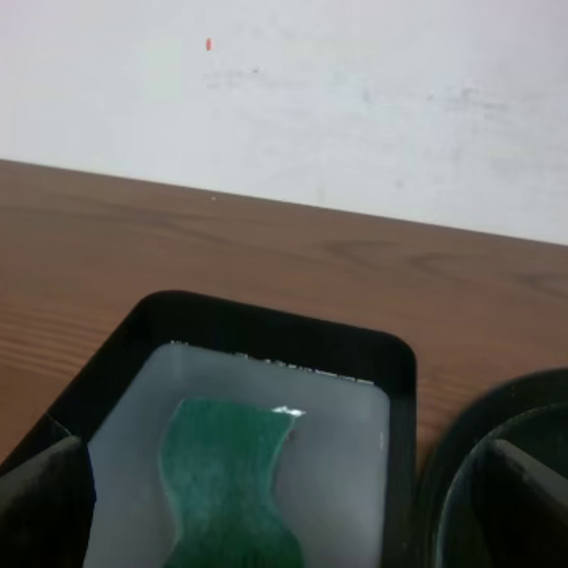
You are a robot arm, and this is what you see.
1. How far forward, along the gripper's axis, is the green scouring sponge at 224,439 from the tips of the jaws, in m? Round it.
0.14m
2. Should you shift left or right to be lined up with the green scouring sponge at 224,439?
left
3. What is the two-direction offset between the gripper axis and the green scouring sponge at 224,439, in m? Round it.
left 0.03m / down 0.12m
